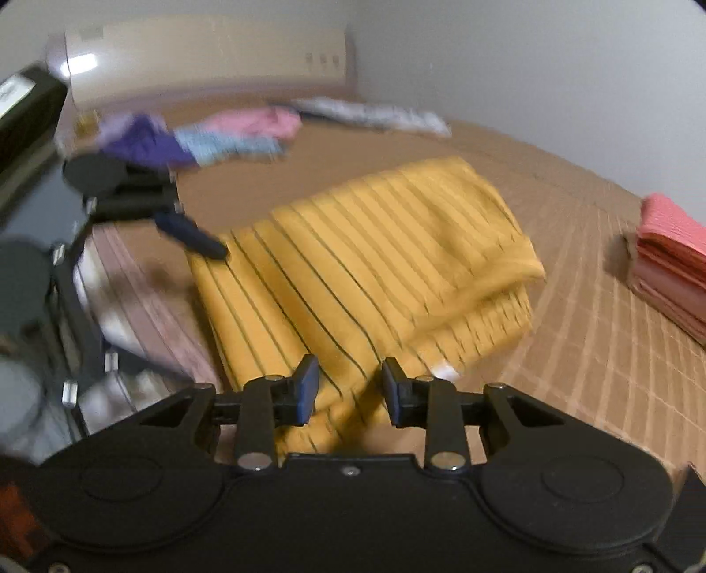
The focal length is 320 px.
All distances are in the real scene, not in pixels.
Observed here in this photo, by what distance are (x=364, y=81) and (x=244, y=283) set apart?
2204 millimetres

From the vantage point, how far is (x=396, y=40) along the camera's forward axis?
159.9 centimetres

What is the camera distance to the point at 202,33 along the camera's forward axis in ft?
3.56

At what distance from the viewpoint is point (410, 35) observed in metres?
1.52

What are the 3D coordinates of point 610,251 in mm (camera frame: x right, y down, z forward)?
(385, -55, 372)

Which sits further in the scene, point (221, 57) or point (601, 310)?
point (221, 57)

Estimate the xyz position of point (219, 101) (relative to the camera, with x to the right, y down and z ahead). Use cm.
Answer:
(-60.1, -85.8, 123.7)

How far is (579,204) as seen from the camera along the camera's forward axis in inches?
21.32

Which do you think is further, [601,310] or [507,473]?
[601,310]

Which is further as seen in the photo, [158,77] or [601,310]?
[158,77]

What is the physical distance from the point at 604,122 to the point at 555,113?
268 mm

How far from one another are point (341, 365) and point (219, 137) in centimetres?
54.5

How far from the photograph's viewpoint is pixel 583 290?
28.1 cm

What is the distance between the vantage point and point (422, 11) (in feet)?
4.56

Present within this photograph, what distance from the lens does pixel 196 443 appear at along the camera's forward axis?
6.0cm

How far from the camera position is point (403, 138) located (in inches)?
29.59

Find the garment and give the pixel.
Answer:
(375, 264)

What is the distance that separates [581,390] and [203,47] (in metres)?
1.77

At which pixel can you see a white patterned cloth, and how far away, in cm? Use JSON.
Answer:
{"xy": [375, 114], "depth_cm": 91.1}
